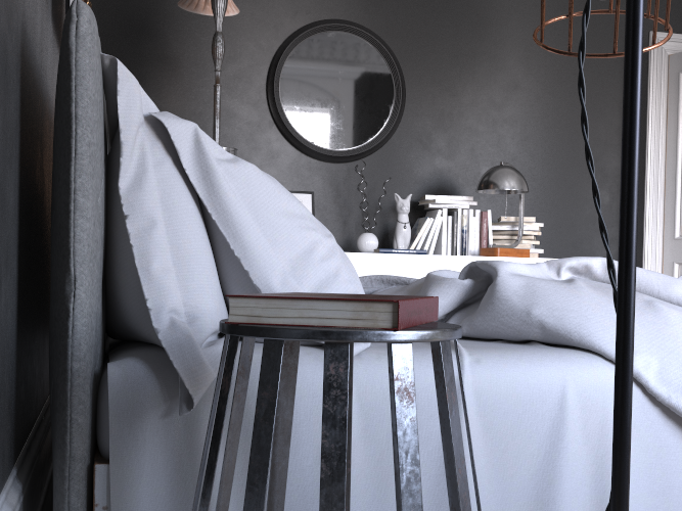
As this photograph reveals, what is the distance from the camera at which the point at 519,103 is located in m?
6.26

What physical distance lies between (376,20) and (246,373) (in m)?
4.75

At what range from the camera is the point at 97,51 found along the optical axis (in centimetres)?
188

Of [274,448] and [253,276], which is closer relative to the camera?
[274,448]

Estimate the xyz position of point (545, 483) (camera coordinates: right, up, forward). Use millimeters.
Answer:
(468, -523, 2058)

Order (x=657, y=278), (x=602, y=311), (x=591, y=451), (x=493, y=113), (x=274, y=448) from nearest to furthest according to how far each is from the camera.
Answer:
1. (x=274, y=448)
2. (x=591, y=451)
3. (x=602, y=311)
4. (x=657, y=278)
5. (x=493, y=113)

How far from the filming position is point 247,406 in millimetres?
1902

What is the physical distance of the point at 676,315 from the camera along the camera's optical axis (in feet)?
7.39

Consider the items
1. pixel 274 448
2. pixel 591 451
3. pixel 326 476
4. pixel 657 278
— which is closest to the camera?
pixel 326 476

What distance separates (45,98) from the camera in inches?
103

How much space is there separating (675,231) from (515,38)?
1762 mm

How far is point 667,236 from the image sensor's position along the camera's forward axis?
21.3 ft

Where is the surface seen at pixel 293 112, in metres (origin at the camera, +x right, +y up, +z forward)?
(-0.30, 0.91, 5.84)

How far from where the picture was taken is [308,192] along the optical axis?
231 inches

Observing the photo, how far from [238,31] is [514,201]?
217 centimetres

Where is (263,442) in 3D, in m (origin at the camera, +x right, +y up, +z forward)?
(-0.11, -0.27, 1.32)

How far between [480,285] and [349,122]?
141 inches

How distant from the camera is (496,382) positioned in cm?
205

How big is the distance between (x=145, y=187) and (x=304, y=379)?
54 cm

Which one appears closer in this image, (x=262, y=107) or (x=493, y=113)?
(x=262, y=107)

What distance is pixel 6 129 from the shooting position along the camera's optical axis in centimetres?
168

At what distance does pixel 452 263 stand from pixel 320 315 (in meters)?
4.13

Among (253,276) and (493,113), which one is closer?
(253,276)
